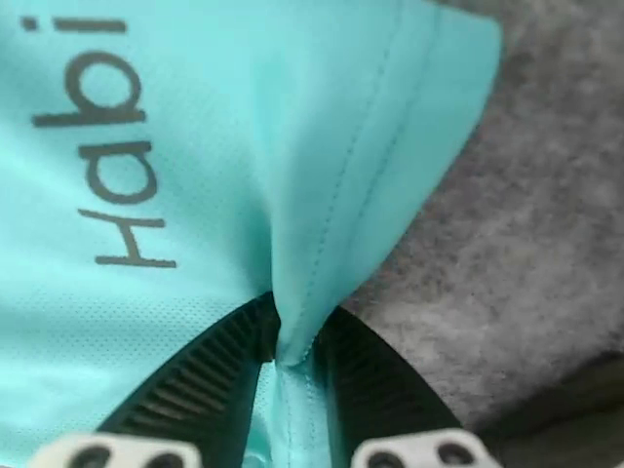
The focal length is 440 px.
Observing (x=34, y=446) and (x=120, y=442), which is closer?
(x=120, y=442)

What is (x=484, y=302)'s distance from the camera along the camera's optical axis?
134mm

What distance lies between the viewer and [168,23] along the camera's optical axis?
9.6 centimetres

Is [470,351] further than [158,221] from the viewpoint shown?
Yes

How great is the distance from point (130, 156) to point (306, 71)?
0.053 metres

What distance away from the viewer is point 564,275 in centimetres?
12.6

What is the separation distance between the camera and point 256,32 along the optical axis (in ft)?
0.310

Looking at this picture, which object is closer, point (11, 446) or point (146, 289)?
point (146, 289)

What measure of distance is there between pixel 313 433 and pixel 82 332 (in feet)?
0.256

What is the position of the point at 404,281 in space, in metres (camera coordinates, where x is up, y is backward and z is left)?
(-0.014, -0.132, -0.025)

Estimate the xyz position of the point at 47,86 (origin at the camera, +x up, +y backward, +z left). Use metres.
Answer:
(0.035, -0.105, 0.065)

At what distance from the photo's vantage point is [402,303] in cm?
13.7

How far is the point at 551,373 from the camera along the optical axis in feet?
0.481

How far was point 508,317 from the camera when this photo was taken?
0.136 m

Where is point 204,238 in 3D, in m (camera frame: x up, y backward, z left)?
(-0.001, -0.127, 0.034)

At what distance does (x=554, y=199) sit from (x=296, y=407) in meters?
0.093

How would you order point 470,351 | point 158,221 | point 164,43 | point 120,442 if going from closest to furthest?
point 120,442
point 164,43
point 158,221
point 470,351

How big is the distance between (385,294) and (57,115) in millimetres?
101

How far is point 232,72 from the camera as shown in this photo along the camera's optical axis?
0.102 meters

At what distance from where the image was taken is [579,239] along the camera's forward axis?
12.0 centimetres

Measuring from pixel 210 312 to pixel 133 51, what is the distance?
0.077m

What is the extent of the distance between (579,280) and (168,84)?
0.403 ft

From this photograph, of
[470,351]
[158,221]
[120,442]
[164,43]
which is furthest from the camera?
[470,351]
